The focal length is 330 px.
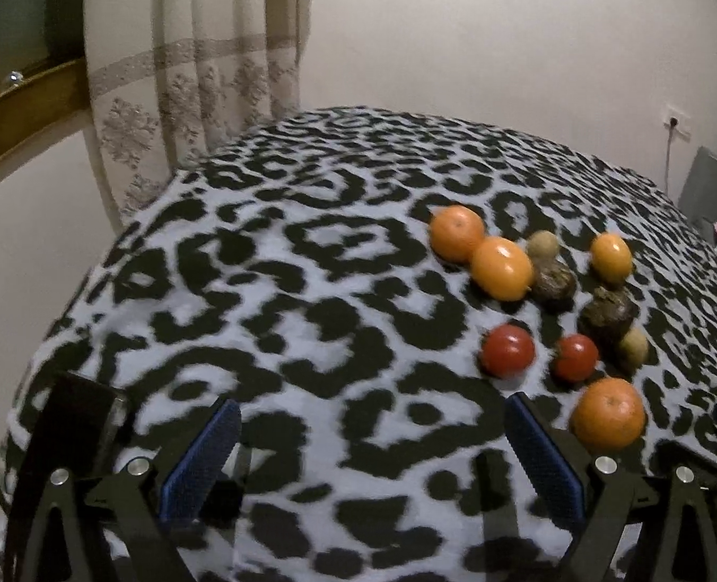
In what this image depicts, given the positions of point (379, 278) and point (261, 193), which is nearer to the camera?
point (379, 278)

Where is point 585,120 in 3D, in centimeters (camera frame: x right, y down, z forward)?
(83.7, -65.3, 87.5)

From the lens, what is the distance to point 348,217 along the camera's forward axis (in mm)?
250

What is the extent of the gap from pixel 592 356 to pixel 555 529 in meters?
0.095

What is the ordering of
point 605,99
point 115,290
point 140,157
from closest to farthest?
point 115,290 < point 140,157 < point 605,99

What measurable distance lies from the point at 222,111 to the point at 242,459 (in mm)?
829

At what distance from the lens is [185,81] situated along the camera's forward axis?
46.1cm

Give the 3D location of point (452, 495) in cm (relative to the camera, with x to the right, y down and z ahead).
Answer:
(3.9, 8.5, 11.3)

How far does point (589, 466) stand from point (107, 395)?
0.630 feet

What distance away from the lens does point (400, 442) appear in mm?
132

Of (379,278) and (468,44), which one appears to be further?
(468,44)

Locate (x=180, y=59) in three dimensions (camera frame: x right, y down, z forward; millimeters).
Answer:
(-336, -435, 426)

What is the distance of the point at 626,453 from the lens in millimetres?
116

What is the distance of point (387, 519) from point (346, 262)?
15.6cm

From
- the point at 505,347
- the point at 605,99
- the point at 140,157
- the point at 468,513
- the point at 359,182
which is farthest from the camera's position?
the point at 605,99

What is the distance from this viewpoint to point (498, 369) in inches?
5.84

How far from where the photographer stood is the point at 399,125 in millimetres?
425

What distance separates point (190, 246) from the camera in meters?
0.209

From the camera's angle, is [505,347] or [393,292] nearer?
[505,347]

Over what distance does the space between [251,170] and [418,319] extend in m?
0.223

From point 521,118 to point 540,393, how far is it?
1.176 meters

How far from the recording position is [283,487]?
0.375 ft

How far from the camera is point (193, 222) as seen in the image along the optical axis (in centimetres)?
23.3
